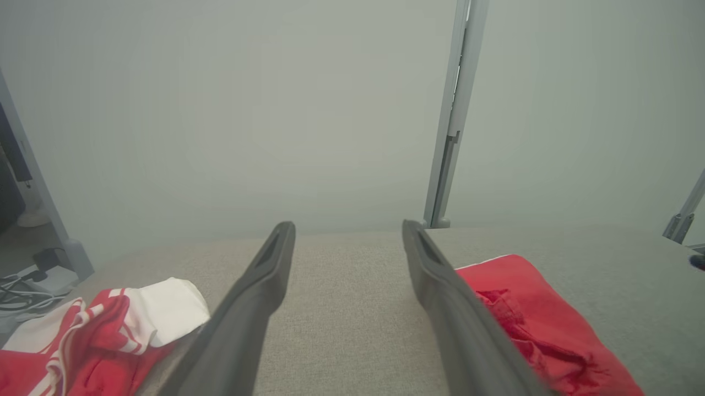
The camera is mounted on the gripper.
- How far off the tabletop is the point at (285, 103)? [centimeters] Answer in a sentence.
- It's 20.9 centimeters up.
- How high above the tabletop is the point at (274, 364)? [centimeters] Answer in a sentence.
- Its height is 0.0 centimeters.
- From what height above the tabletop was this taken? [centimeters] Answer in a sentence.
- It's 22.9 centimeters up.
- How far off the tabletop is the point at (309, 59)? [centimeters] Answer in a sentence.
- It's 30.2 centimeters up.
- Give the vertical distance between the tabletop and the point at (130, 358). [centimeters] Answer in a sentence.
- Its height is 2.7 centimeters.
